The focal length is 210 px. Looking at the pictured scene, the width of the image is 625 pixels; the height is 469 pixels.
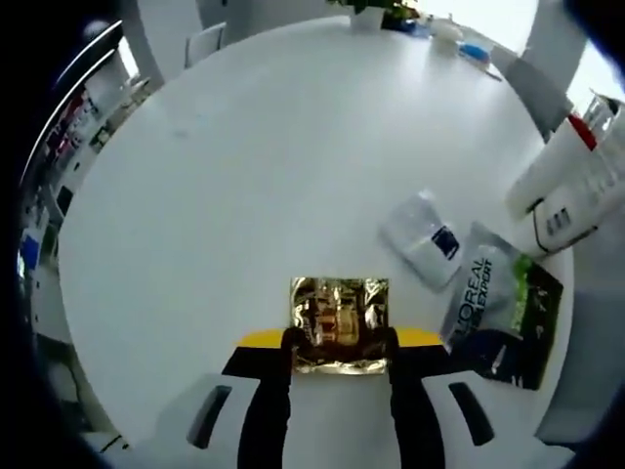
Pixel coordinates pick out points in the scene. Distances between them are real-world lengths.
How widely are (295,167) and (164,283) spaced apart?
155 mm

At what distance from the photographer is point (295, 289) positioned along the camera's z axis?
5.09 inches

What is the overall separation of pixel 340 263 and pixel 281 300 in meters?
0.046

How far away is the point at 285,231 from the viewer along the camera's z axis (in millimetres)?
147

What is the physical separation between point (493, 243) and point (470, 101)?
28.7 cm

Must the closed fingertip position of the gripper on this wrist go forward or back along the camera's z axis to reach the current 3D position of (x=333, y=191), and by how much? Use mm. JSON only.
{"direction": "forward", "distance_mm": 35}

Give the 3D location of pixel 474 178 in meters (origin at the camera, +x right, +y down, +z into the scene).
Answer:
(0.143, -0.063, 0.166)

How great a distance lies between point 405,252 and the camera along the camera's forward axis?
13.8 cm

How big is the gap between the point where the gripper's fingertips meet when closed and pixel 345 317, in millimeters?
11

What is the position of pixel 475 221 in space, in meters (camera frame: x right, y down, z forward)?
(0.123, -0.017, 0.148)

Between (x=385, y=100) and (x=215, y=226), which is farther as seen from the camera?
(x=385, y=100)

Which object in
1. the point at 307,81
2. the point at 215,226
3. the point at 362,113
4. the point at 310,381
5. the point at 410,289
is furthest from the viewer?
the point at 307,81

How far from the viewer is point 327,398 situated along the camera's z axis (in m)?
0.103

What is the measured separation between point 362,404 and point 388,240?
113 mm

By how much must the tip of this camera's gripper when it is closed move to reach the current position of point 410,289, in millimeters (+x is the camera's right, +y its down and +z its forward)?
(55, -18, 5)

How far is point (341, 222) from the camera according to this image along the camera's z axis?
0.149 m

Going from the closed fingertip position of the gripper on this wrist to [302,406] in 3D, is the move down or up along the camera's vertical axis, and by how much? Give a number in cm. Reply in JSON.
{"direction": "down", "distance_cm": 5.6}

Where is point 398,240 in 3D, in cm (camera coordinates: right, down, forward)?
(4.7, 0.0, 14.2)

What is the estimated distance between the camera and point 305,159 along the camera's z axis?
0.569 feet

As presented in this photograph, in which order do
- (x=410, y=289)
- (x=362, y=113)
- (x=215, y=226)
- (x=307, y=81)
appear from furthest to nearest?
1. (x=307, y=81)
2. (x=362, y=113)
3. (x=215, y=226)
4. (x=410, y=289)

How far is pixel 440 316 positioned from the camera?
0.121 meters

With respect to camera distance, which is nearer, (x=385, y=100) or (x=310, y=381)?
(x=310, y=381)

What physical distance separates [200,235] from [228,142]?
11.5 cm

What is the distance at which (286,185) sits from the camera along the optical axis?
6.41 inches

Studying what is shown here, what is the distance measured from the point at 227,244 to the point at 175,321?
79 millimetres

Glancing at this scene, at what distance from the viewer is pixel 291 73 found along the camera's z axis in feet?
0.858

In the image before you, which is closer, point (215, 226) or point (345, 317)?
point (345, 317)
